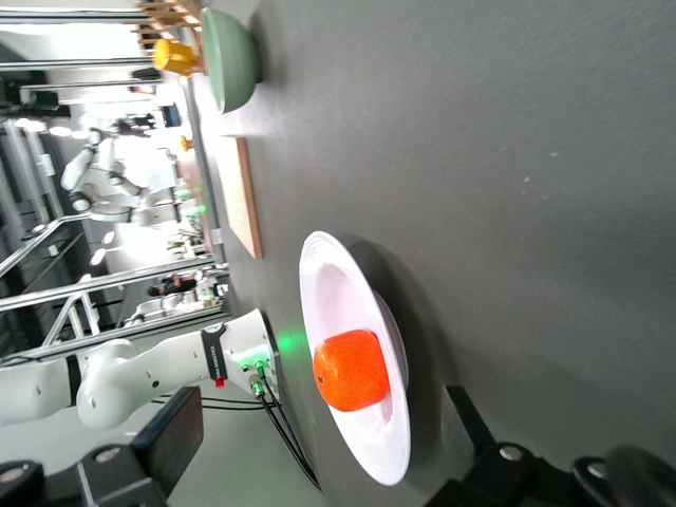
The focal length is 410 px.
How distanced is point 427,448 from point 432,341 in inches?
3.89

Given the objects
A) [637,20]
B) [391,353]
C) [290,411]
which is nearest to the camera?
[637,20]

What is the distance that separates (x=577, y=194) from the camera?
0.514 feet

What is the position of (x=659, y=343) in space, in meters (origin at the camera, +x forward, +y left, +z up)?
(0.139, -0.110, -0.031)

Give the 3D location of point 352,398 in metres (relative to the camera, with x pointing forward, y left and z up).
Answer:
(0.325, -0.009, -0.115)

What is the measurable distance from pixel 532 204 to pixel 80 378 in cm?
91.4

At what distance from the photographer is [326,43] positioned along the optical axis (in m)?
0.335

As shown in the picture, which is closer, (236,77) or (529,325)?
(529,325)

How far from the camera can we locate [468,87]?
0.652 ft

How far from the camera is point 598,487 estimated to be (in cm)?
8.9

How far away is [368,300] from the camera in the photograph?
0.270 m

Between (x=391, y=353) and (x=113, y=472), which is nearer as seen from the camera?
(x=113, y=472)

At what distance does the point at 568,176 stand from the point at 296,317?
52.4cm

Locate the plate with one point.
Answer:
(339,279)

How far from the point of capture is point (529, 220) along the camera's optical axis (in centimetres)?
18.1

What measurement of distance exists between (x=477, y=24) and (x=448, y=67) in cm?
2.6

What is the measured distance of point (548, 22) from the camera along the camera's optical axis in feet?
0.502

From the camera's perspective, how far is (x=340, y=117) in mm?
340
